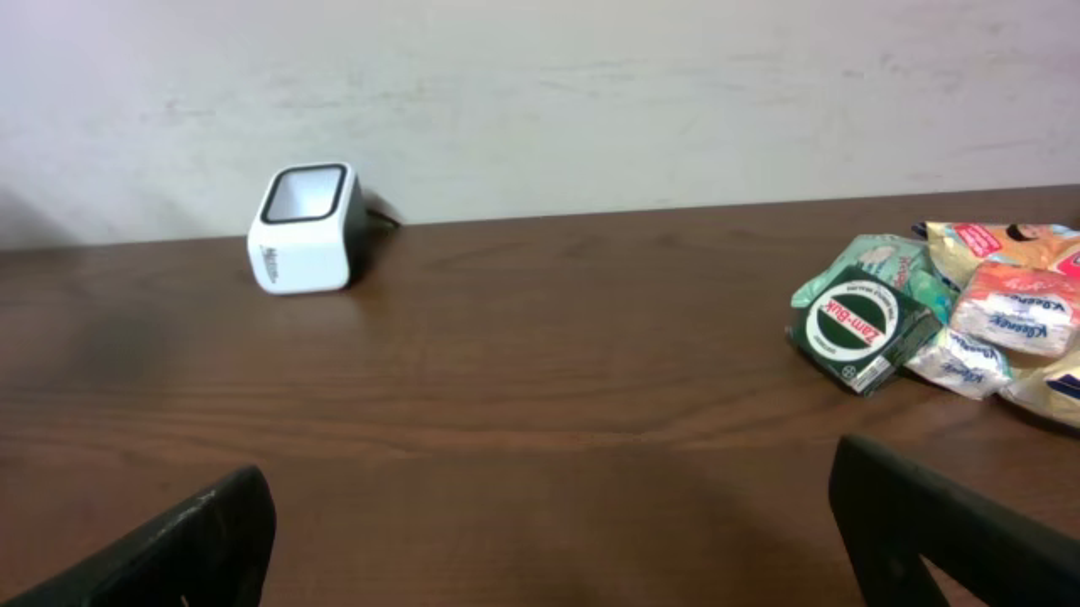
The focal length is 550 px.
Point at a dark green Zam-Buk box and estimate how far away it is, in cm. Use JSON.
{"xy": [864, 327], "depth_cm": 33.1}
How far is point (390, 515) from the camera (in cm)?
29.1
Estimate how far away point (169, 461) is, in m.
0.337
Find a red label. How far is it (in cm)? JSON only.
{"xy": [981, 241], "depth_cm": 36.1}
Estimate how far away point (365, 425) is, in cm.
35.1
